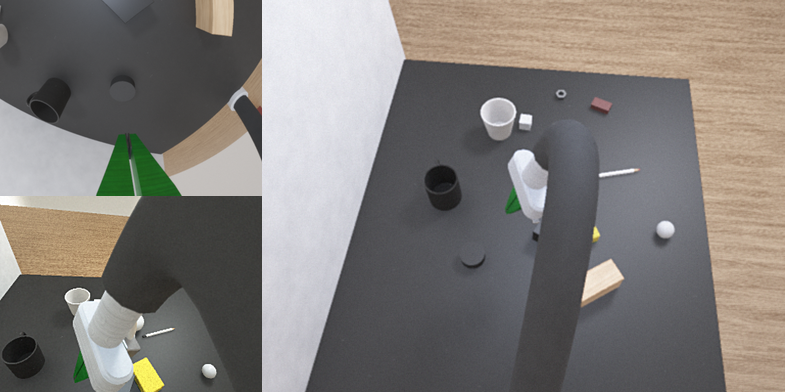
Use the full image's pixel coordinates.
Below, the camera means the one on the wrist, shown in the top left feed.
<question>I need to line up with the mug seen at column 51, row 97. How far sideways?
(1) 14 cm left
(2) 14 cm right</question>
<answer>(1) 14 cm left</answer>
<question>Would the hand remain short of the mug seen at column 51, row 97 following a 30 cm forward move along its axis?
(1) Yes
(2) No</question>
<answer>(2) No</answer>
<question>If we only count the gripper's forward direction, how far is the block seen at column 214, row 10 from the fingertips?
(1) 5 cm
(2) 11 cm
(3) 4 cm
(4) 7 cm</question>
<answer>(4) 7 cm</answer>
